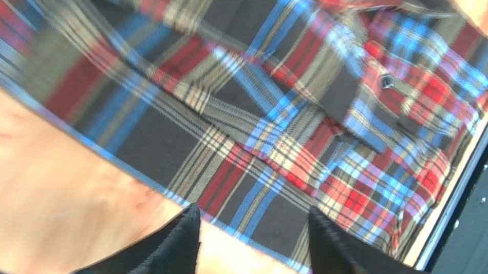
> Figure out the distance from the fingertips to the plaid shirt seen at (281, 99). Answer in millimetres. Leave out the unit.
150
> Where does the dark button sit laterally compared with the fingertips? Answer in millimetres.
right: 121
> Along the gripper's pointing direction, how far is the fingertip plane from the dark button? Answer in millimetres. Leave out the unit.
184
